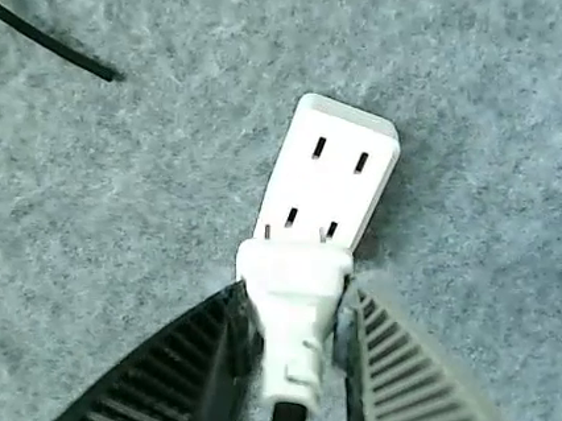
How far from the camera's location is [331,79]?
0.17 meters

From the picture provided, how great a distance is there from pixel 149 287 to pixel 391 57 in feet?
0.35

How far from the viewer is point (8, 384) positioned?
8.54 inches

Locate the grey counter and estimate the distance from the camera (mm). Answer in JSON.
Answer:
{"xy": [552, 58], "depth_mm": 166}

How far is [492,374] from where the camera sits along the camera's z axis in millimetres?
203

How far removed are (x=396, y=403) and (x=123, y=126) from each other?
122mm

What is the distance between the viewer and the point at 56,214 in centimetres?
19.2

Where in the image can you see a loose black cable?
(11, 24)

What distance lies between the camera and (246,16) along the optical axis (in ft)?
0.55

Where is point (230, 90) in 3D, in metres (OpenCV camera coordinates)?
(-0.015, -0.035, 0.174)

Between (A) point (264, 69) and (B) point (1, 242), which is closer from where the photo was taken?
(A) point (264, 69)

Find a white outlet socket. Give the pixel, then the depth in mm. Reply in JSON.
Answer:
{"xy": [330, 159], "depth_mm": 157}

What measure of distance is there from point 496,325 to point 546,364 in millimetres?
23

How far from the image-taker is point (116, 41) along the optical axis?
0.17 m

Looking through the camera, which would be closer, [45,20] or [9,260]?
[45,20]

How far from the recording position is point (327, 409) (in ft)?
0.70

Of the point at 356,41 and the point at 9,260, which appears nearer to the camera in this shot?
the point at 356,41

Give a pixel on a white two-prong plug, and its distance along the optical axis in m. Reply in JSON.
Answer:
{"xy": [289, 330], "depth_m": 0.123}

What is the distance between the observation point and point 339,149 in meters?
0.16

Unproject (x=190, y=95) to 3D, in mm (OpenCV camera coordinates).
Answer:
(-27, -34, 176)

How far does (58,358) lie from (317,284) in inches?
4.92
